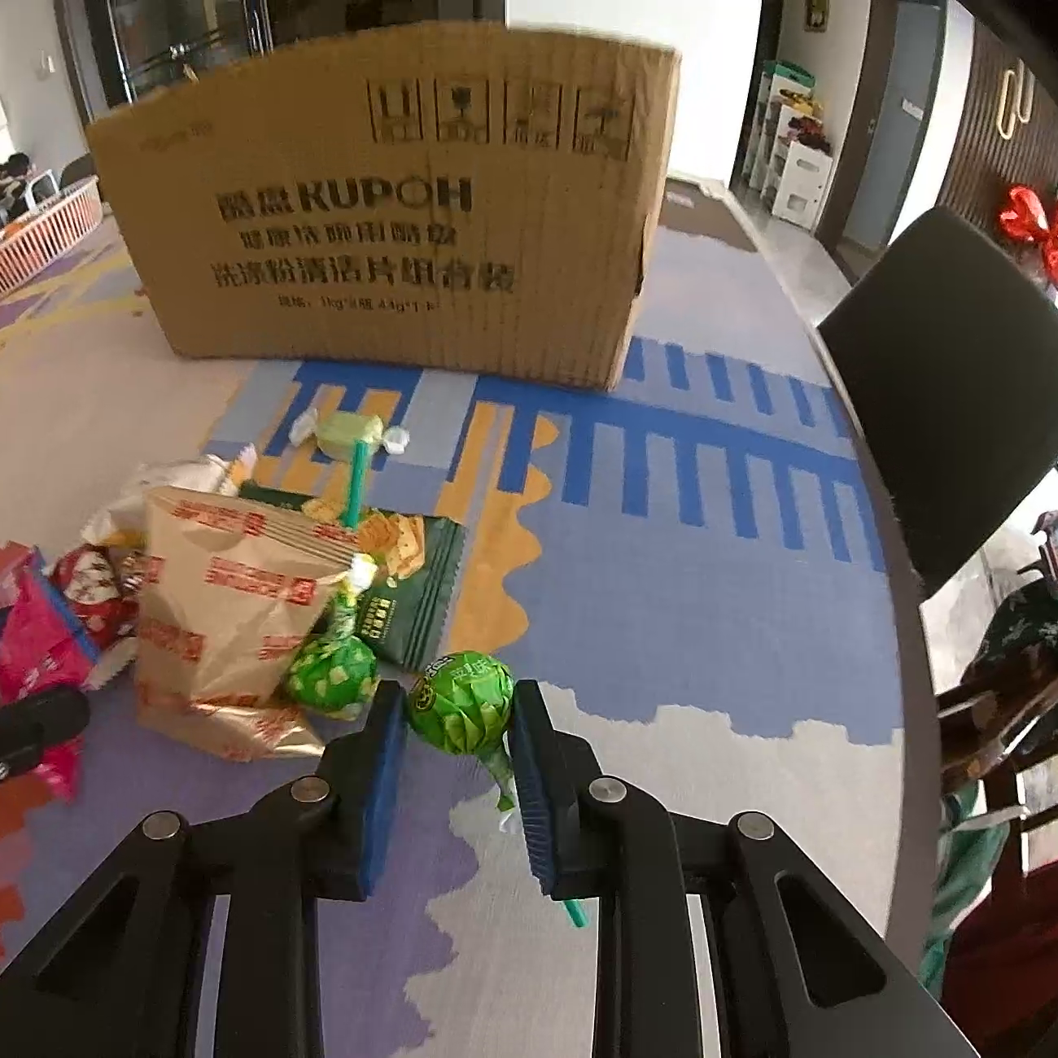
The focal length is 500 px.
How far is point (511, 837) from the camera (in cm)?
12.3
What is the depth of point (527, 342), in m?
0.187
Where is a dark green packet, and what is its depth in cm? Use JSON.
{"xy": [401, 622], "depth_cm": 15.0}
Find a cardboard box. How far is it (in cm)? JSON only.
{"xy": [433, 192], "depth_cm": 13.4}
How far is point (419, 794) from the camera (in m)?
0.130
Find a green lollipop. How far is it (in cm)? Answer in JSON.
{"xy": [460, 703], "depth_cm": 10.1}
